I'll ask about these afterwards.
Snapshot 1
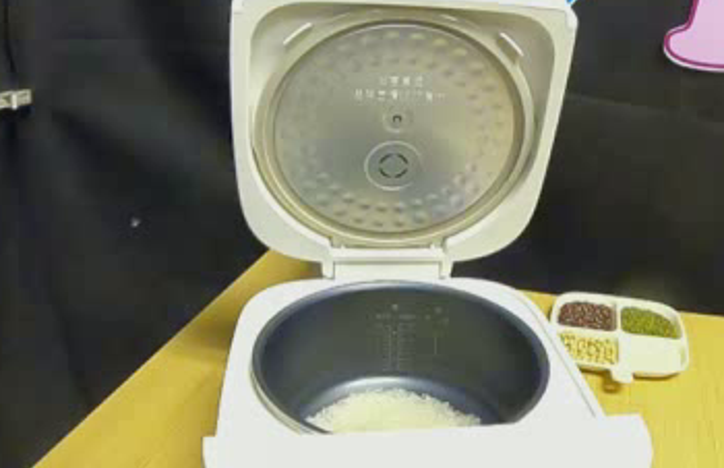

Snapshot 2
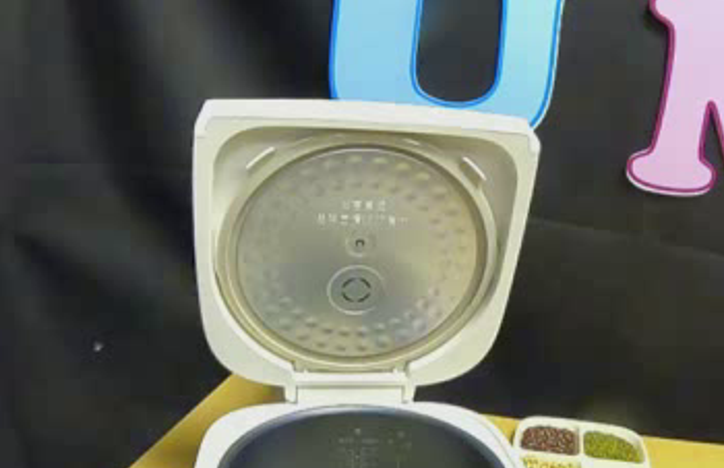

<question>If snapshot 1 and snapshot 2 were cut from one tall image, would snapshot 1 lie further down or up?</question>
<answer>down</answer>
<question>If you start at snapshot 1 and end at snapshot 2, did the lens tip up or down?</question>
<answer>up</answer>
